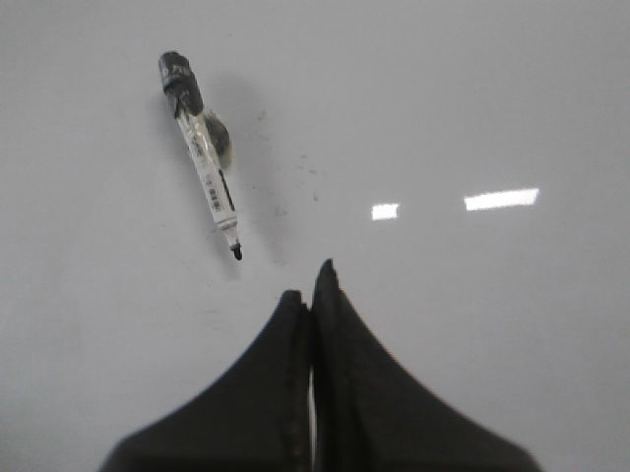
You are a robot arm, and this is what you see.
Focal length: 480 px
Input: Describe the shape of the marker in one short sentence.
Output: It is long, thin and roughly cylindrical, narrowing to a pointed tip.
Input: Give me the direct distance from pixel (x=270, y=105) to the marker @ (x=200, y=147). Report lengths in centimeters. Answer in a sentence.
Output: That's roughly 5.9 cm.
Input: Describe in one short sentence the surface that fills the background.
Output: The background is a smooth, glossy, pale grey-white surface with a few smudges.
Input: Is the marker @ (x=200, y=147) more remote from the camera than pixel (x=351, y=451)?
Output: Yes
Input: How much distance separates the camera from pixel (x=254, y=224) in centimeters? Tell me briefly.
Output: Roughly 32.9 cm from the viewpoint.
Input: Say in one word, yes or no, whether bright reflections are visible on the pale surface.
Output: Yes
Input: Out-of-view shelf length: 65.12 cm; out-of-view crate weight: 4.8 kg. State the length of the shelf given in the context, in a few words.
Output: 65.12 cm
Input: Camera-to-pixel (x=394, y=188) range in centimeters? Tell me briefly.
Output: Maybe 32.6 cm.
